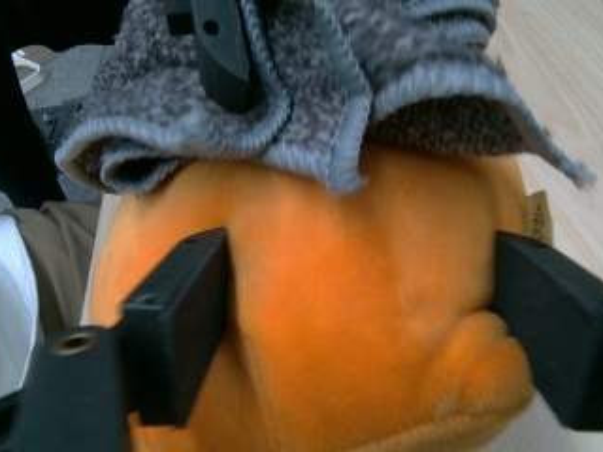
The camera sees the spot at 343,70 at a depth of 8.7cm.
Measured from the camera, the cloth near 315,85 is 8.8cm away.
Measured point to point, the plush near 362,319 and the spot at 140,242 are 5.2cm apart.
In camera coordinates, the plush near 362,319 has a depth of 8.8cm.
distance from the spot at 343,70 to the cloth near 315,85 is roughly 0.7cm
